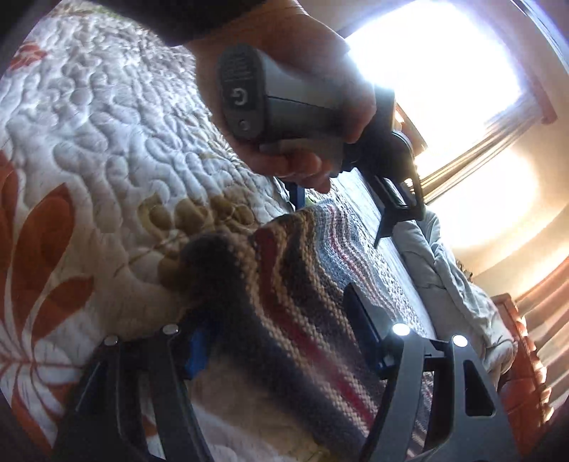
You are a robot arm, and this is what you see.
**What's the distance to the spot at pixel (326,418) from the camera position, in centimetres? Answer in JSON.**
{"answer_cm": 9.3}

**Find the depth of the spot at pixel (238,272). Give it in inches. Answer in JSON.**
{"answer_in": 3.9}

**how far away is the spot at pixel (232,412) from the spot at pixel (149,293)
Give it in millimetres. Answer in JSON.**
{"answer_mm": 70}

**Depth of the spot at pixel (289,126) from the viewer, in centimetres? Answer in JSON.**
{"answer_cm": 8.4}

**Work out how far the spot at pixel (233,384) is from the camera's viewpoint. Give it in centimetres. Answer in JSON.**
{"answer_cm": 8.8}

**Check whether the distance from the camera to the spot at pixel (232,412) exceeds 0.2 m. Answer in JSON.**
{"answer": false}

